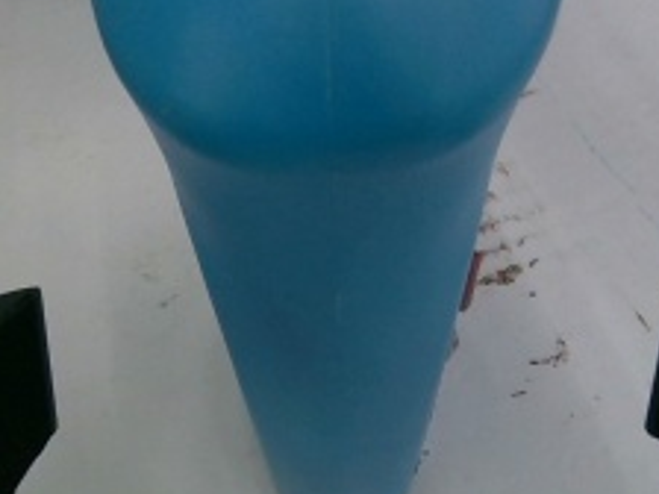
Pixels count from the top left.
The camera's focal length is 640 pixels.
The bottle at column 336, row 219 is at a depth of 6.8cm.
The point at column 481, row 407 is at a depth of 20.2cm.
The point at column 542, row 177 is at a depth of 25.5cm.
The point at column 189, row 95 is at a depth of 6.0cm.
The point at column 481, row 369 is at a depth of 20.9cm.
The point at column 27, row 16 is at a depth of 32.7cm.
